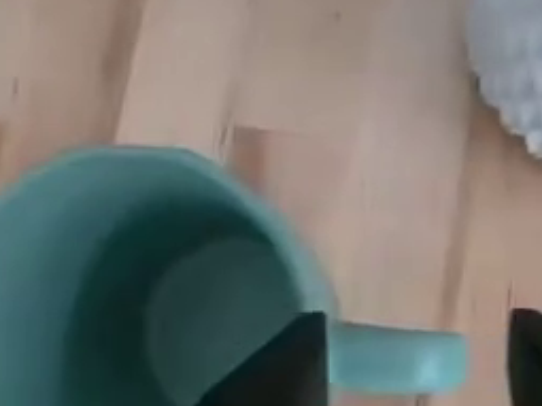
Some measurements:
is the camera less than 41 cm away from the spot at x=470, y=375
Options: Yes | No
Yes
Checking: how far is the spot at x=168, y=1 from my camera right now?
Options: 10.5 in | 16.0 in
10.5 in
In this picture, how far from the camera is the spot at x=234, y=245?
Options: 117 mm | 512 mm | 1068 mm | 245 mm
245 mm
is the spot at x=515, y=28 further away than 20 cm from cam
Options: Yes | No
No
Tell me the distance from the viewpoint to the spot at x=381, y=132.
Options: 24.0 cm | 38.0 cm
24.0 cm
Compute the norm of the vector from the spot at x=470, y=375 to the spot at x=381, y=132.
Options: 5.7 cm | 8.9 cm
8.9 cm
